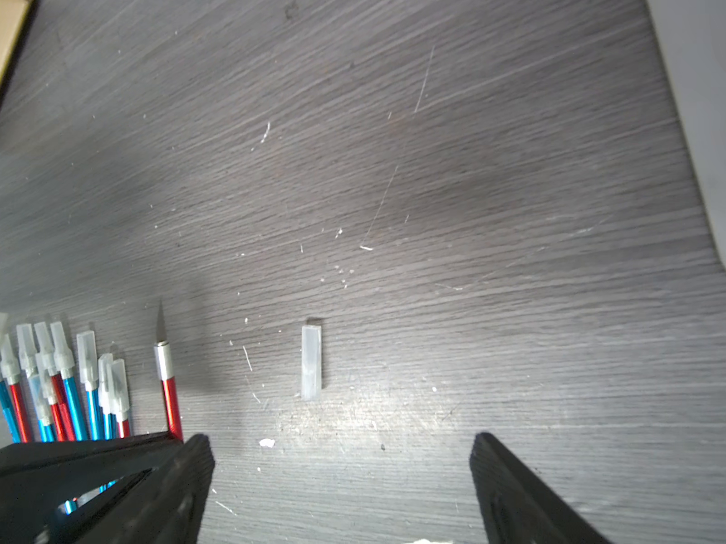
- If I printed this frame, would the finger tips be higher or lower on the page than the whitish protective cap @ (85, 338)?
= lower
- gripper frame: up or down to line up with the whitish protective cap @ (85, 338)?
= down
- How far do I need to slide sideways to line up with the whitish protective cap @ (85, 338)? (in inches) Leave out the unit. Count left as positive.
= 9.3
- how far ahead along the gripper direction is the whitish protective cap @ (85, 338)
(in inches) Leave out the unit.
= 6.1
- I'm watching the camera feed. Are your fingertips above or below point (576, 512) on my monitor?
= above
